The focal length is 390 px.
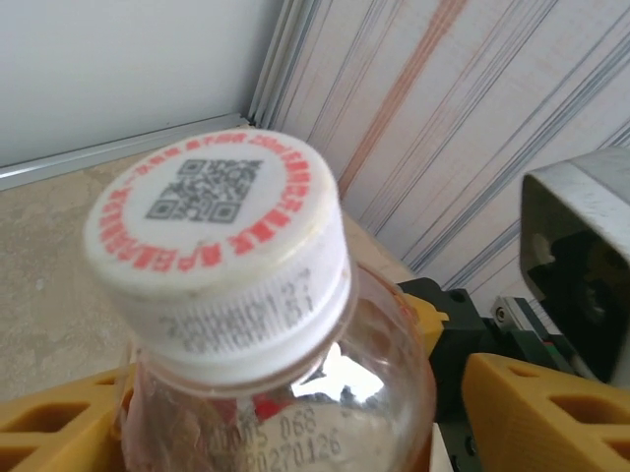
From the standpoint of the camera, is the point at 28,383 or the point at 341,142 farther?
the point at 341,142

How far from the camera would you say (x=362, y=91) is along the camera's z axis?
2.295 feet

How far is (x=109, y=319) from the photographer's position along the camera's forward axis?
453 millimetres

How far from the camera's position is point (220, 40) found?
72.1cm

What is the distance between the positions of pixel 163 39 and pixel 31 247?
15.36 inches

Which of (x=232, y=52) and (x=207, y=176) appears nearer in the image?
(x=207, y=176)

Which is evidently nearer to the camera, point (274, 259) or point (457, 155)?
point (274, 259)

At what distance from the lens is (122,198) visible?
5.9cm

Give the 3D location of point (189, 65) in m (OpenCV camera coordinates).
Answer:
(-0.225, -0.312, 0.707)

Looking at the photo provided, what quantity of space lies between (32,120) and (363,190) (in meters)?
0.571

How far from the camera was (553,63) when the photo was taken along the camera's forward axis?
51.3 cm

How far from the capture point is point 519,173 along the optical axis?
59.2 centimetres

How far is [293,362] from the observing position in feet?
0.188

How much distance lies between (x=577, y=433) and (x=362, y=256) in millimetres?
633

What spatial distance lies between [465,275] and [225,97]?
0.620m

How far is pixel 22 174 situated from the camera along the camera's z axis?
1.753ft

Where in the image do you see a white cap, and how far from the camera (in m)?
[212,236], 0.050 m

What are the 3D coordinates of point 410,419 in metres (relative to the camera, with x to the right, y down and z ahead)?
(0.017, 0.032, 0.066)
